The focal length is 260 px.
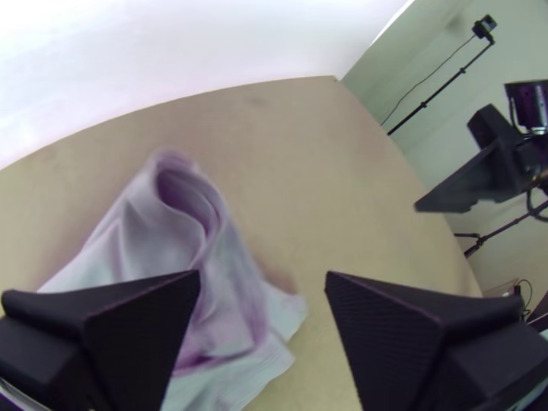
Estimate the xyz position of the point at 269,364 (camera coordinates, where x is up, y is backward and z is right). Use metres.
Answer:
(-0.150, -0.215, -0.003)

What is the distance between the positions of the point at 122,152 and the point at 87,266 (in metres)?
0.126

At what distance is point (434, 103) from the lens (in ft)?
4.445

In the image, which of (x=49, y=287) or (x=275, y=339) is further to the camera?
(x=275, y=339)

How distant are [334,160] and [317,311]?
0.777ft

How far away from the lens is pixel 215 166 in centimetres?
29.0

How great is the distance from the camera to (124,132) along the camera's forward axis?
0.248 metres

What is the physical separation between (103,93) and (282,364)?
1.133ft

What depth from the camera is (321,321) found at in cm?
26.6

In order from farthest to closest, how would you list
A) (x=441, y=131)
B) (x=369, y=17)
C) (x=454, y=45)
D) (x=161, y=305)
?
(x=441, y=131), (x=454, y=45), (x=369, y=17), (x=161, y=305)

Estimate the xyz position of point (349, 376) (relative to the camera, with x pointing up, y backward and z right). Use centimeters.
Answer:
(-19.7, -24.9, 9.0)

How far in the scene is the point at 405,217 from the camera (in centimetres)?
44.7

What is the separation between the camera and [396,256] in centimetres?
38.4

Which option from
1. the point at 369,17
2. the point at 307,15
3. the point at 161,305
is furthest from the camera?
the point at 369,17

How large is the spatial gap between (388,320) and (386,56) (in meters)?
1.332

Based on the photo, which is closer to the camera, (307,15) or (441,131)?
(307,15)

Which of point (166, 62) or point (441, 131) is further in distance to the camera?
point (441, 131)

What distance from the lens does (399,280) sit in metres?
0.364

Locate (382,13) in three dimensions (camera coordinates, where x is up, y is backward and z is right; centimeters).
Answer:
(50.7, -51.2, 29.1)

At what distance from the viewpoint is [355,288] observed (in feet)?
0.257

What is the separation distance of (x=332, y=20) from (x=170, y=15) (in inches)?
13.79

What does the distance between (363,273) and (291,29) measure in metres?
0.403

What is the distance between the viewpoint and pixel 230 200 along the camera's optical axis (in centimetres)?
27.9
